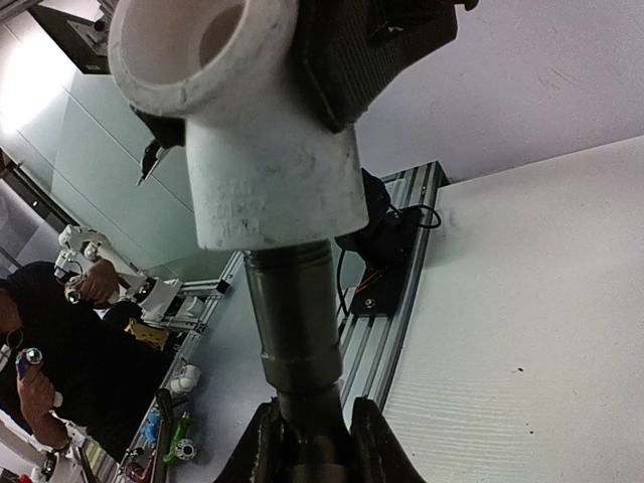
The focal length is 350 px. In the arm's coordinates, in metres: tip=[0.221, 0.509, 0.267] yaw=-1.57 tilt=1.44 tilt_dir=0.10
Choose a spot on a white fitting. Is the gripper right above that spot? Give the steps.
White fitting: at (276, 181)
Going straight down, the gripper lands: below the image
Error right in the image ~ 0.034 m
Error up in the image ~ 0.006 m
Image right, in the arm's axes = (cos(yaw), sin(yaw)) = (cos(-1.57), sin(-1.57)) = (0.001, -1.000)
Image up, in the arm's axes = (-sin(yaw), cos(yaw)) = (1.000, 0.001)
Move = error right * image right + error up * image up = 0.034 * (0.001, -1.000) + 0.006 * (1.000, 0.001) = (0.006, -0.034) m
New position = tip + move = (0.221, 0.509) + (0.006, -0.034) = (0.227, 0.475) m
Distance to move = sqrt(0.006**2 + (-0.034)**2) = 0.035 m
Lined up (within 0.02 m)? 0.035 >= 0.02, so no
